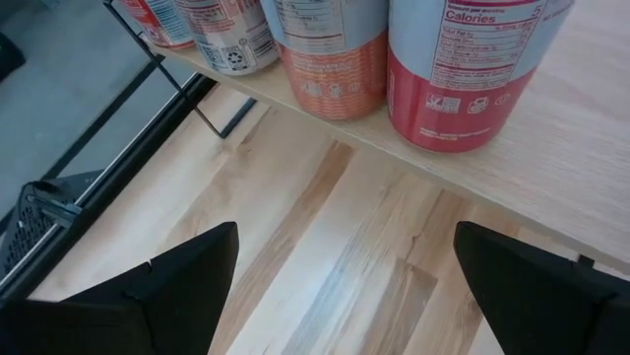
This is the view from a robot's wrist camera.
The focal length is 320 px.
Tell me whether the surface at (x=517, y=166) is closer to the camera than the surface at (x=572, y=33). Yes
Tell me whether the surface at (x=598, y=319) is closer to the camera than the surface at (x=600, y=32). Yes
Tell me whether the surface at (x=310, y=247) is closer to the camera than the surface at (x=68, y=313). No
